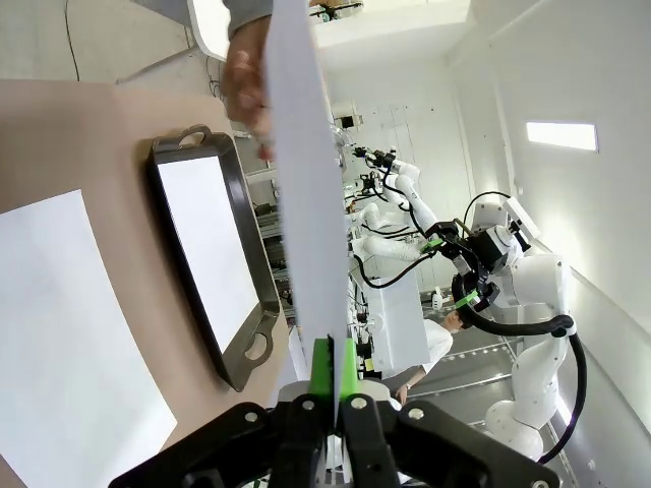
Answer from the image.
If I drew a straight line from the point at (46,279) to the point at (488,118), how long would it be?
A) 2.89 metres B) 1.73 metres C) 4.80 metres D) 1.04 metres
C
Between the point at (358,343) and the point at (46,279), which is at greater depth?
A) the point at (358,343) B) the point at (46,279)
A
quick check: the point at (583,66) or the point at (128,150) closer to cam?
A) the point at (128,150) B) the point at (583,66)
A
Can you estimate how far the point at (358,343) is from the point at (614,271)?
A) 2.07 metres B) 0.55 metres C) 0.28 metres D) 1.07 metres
A
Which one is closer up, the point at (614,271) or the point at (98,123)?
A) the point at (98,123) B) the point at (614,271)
A
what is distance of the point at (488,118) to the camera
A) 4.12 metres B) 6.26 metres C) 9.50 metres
A
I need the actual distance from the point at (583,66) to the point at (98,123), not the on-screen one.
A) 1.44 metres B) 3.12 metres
B
